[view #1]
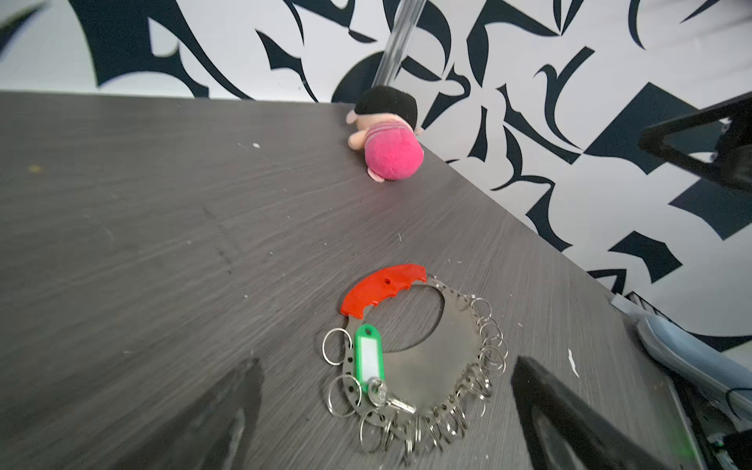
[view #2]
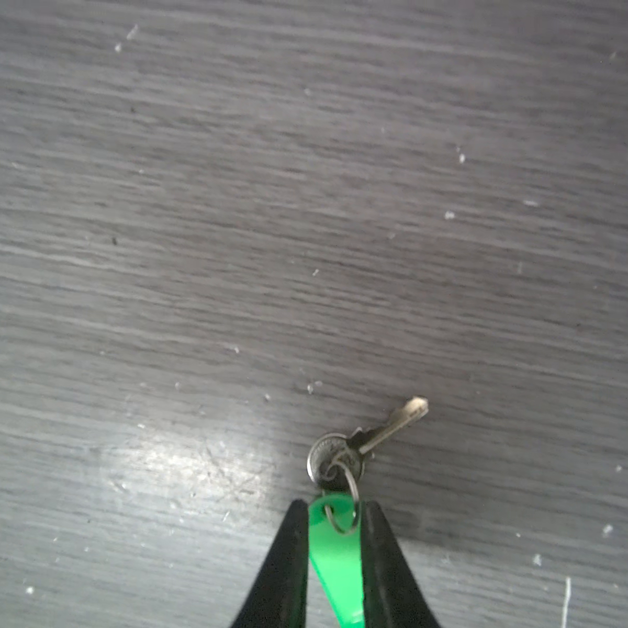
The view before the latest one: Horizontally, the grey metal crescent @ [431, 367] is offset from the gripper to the right.
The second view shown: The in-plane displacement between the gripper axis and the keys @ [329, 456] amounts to 0.1 centimeters to the left and 0.6 centimeters up.
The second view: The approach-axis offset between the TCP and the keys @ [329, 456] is 1.5 centimeters.
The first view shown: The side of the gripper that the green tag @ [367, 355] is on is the left.
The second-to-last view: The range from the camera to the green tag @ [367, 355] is 20.0 centimeters.
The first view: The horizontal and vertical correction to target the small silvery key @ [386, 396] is 0.2 centimeters to the right and 10.3 centimeters down.
